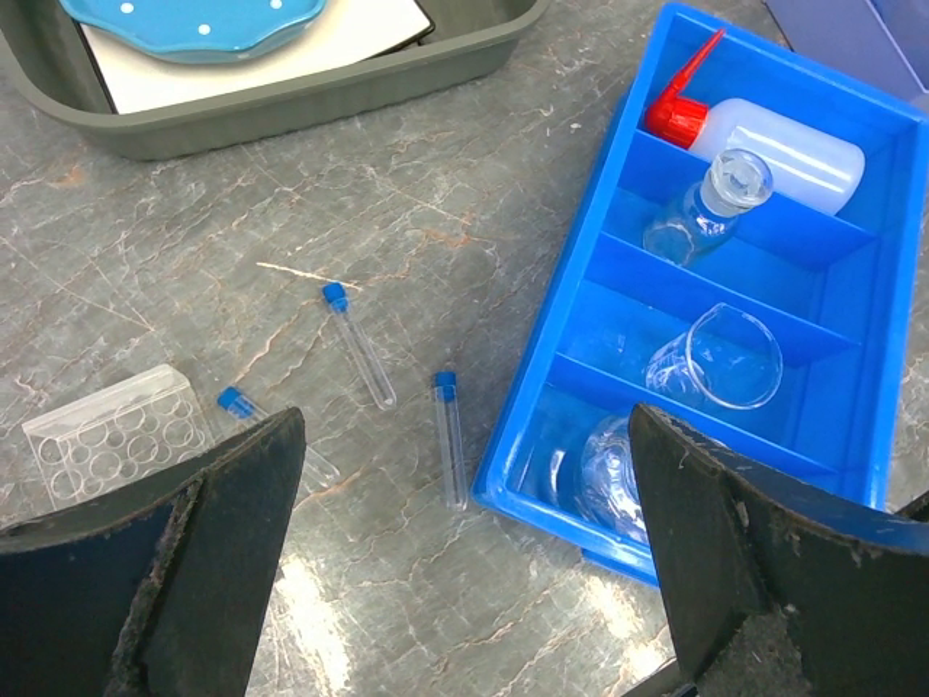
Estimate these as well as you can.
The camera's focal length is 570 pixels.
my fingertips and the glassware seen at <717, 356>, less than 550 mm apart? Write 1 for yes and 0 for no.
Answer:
1
